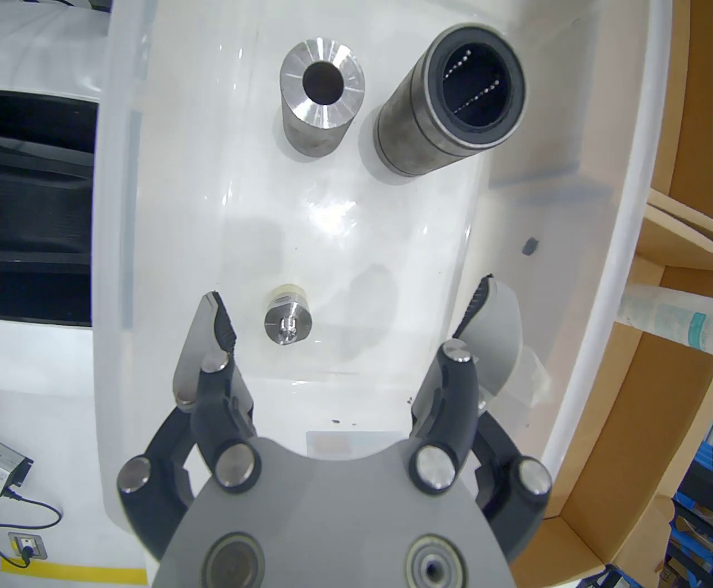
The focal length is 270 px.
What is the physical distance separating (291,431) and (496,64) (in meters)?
0.257

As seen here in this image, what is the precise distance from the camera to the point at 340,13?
151mm

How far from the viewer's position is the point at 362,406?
0.211 m

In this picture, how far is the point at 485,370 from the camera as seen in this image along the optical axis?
0.086 meters

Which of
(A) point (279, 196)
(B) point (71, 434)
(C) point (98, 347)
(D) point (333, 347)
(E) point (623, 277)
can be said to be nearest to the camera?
(C) point (98, 347)

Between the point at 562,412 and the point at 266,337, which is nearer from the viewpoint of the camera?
the point at 562,412

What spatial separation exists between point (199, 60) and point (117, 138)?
0.120m

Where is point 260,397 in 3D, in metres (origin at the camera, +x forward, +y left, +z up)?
(0.194, 0.065, -0.084)

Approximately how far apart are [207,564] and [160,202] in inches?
6.79

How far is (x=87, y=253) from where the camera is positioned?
419 millimetres

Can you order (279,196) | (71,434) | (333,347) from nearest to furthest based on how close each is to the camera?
(279,196) → (333,347) → (71,434)

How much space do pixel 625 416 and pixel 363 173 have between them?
36.2 centimetres

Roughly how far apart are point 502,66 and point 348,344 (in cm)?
18.0

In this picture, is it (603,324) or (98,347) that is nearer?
(98,347)

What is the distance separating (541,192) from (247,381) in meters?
0.223

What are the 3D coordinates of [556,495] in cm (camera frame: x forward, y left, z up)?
(27.9, -23.9, -24.3)

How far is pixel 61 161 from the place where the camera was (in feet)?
1.257

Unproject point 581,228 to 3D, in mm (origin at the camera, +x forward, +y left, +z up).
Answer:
(120, -110, 26)

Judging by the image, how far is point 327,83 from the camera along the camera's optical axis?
0.120 m

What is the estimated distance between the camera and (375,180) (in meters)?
0.176

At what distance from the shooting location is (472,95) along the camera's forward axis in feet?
0.419

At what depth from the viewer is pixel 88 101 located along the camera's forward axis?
1.025 ft

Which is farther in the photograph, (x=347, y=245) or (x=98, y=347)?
(x=347, y=245)
